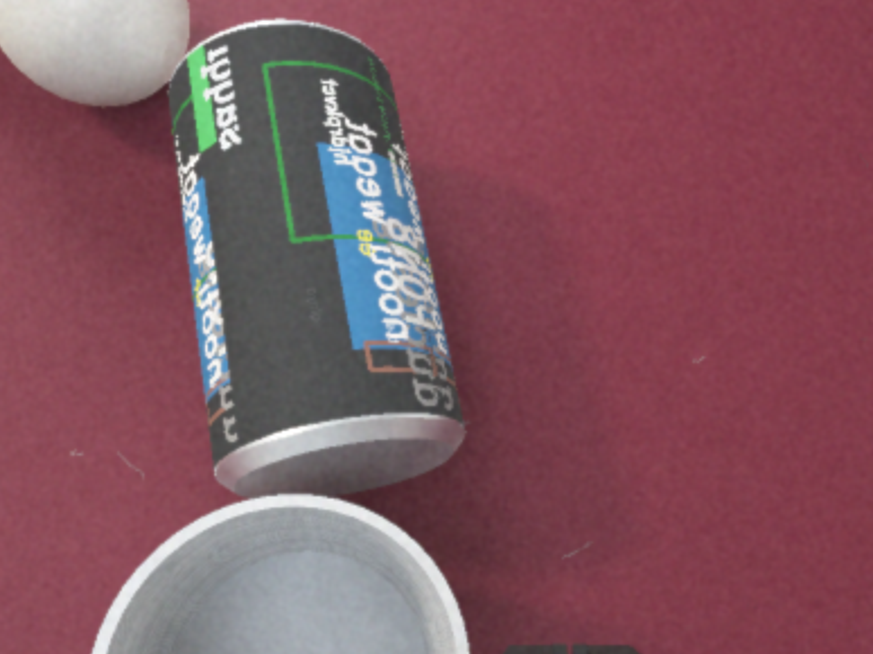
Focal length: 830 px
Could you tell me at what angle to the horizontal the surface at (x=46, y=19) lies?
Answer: 50°
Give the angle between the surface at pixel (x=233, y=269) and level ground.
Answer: 38°
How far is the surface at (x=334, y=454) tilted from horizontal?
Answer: 89°
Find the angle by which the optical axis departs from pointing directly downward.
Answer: 24°
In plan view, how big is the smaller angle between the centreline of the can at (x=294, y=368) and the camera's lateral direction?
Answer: 79°
